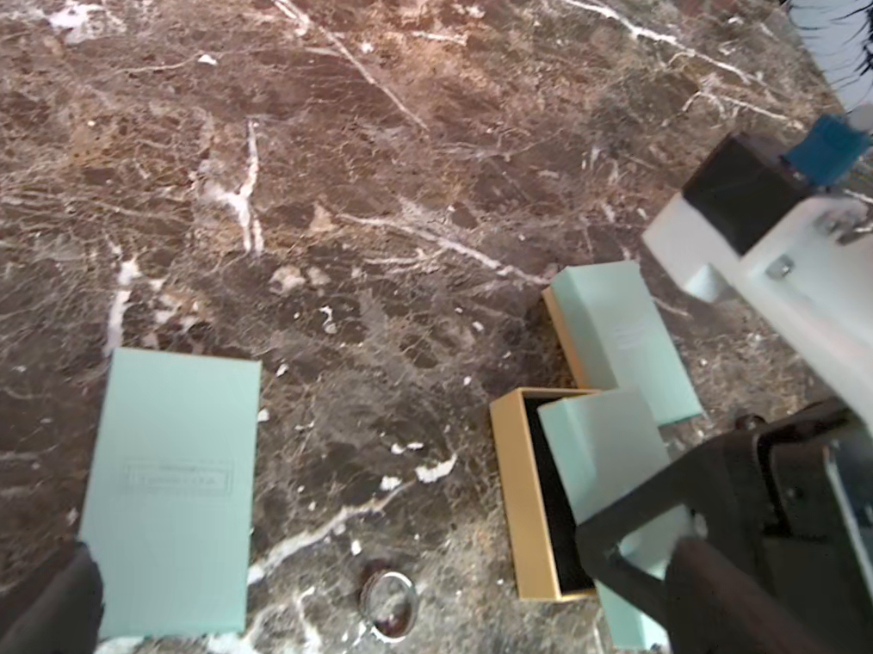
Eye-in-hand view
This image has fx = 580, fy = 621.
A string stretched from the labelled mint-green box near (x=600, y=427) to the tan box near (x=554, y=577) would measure 5.8 centimeters.
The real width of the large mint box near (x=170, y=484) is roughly 5.0 centimeters.
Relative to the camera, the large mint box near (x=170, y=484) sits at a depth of 18.6 centimeters.
